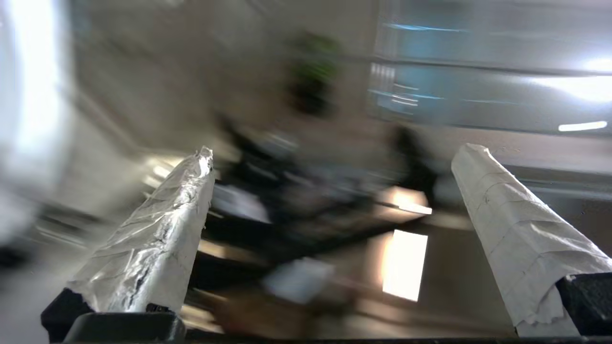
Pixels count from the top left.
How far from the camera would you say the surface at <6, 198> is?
Depth: 40.2 centimeters.
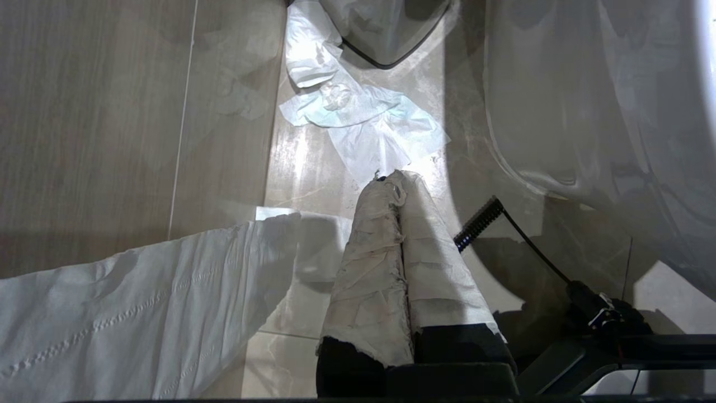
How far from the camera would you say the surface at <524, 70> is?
Depth: 45.8 centimeters.
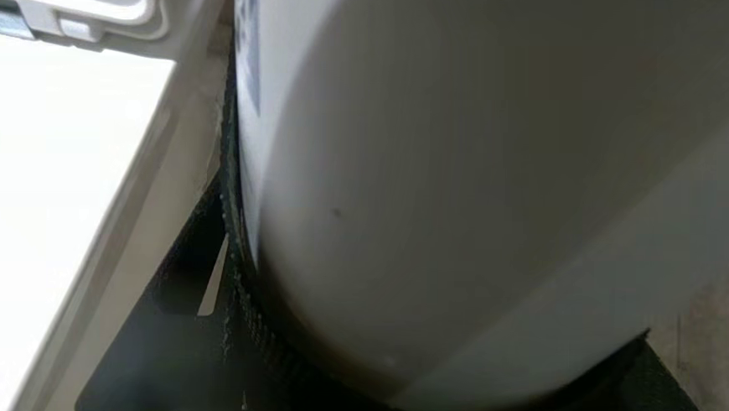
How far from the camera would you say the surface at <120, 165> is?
Depth: 30.5 centimeters.
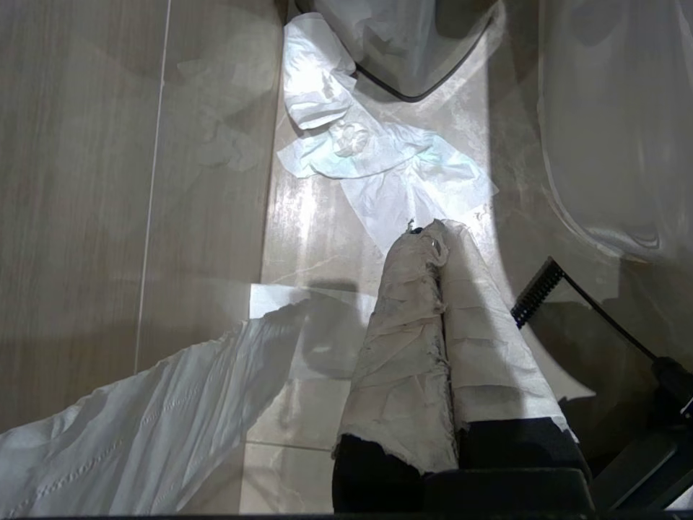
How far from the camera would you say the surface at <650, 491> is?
Depth: 33.9 centimeters.
